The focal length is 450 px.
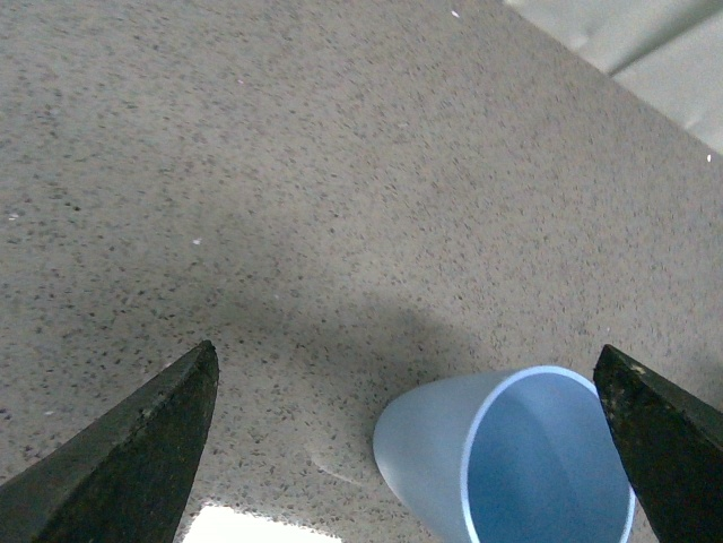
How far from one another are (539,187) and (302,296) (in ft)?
0.675

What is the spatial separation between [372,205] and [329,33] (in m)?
0.121

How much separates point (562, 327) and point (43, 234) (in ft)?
1.024

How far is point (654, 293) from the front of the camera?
363mm

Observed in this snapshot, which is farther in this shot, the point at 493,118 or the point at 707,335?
the point at 707,335

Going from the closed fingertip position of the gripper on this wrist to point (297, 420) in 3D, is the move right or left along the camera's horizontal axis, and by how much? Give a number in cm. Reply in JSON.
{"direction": "left", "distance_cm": 4.2}

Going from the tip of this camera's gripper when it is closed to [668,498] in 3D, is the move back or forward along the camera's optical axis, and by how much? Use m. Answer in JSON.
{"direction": "back", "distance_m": 0.021}

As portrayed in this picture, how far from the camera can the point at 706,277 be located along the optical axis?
0.395 meters

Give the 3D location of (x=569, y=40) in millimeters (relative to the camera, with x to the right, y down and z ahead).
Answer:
(182, -207, 388)

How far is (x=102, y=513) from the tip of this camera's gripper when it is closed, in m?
0.061

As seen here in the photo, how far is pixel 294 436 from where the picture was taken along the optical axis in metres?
0.229

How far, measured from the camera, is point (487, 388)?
15.9 cm

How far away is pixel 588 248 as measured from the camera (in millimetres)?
344

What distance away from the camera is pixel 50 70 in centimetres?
22.3

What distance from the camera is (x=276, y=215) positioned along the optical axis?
25.1 centimetres

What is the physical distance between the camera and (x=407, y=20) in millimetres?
324

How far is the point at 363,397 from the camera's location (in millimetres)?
248

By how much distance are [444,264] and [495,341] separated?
6.0 cm

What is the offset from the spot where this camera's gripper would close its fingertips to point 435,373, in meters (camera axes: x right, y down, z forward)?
(0.035, 0.035, 0.167)

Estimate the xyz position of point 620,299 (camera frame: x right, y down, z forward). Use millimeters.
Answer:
(200, 16, 345)

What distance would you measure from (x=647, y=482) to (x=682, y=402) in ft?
0.058

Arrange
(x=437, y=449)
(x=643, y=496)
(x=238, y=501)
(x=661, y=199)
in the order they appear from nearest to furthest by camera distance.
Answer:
(x=643, y=496) → (x=437, y=449) → (x=238, y=501) → (x=661, y=199)

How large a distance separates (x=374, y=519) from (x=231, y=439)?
0.088 meters

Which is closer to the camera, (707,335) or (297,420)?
(297,420)

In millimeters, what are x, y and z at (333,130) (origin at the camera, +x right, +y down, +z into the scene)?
(-17, -91, 279)

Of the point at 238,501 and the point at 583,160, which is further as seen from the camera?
the point at 583,160

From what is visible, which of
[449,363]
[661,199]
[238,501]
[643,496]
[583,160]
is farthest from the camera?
[661,199]
